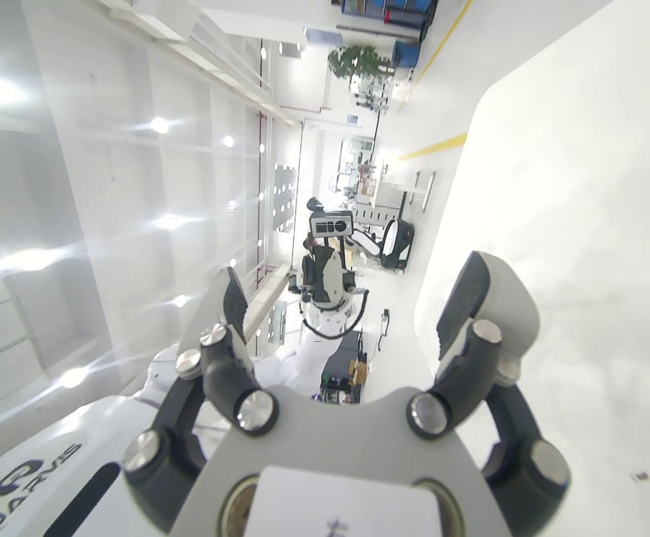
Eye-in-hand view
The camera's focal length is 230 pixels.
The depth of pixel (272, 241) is 7651 mm.
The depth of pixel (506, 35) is 1615 mm.
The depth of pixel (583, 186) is 232 mm.
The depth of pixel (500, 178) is 366 mm.
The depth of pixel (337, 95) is 6405 mm.
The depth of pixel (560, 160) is 264 mm.
